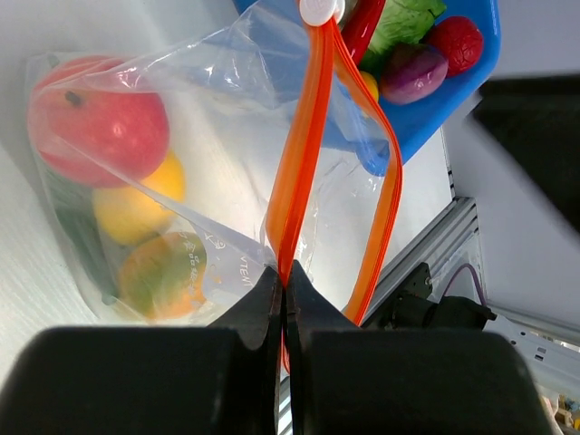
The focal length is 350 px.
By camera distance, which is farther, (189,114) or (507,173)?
(507,173)

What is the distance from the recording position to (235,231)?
37.1 centimetres

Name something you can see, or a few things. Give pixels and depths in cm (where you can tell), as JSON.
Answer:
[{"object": "zipper", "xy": [304, 136]}, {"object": "yellow fruit", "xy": [136, 204], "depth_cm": 28.7}, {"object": "red apple", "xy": [100, 118], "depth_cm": 24.5}]

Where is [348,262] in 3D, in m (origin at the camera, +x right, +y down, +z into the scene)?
(0.082, 0.060, 0.509)

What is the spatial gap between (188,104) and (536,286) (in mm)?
781

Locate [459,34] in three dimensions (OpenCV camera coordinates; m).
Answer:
(0.192, -0.212, 0.398)

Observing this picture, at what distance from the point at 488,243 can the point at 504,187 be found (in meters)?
0.147

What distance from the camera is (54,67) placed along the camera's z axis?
254 millimetres

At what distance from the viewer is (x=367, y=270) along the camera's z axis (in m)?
0.212

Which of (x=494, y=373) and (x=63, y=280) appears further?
(x=63, y=280)

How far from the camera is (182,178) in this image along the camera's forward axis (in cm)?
32.6

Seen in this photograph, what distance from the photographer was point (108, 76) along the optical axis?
0.877 ft

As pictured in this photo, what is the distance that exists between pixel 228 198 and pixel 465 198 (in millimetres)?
568

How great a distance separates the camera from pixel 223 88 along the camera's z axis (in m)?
0.345

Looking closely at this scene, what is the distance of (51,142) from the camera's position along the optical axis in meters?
0.247

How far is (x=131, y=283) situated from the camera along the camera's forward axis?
0.976ft

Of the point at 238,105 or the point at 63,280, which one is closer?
the point at 63,280

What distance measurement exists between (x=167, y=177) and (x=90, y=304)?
12.7cm
